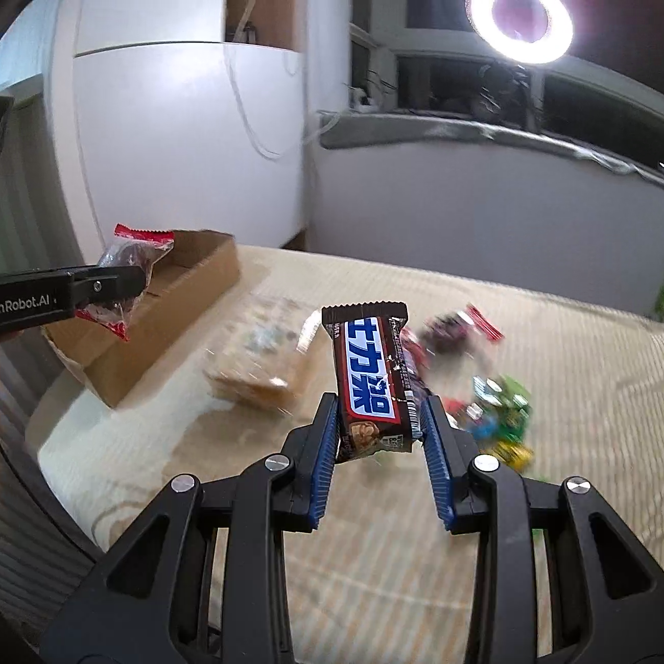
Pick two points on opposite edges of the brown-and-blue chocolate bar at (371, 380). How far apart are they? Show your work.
Real size ≈ 2.7 cm
Edge pixels: (337, 384), (409, 377)
Size in pixels = √((409 - 337)² + (384 - 377)²) = 72 px
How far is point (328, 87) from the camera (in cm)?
72.5
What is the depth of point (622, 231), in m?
0.61
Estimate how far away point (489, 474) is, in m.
0.07
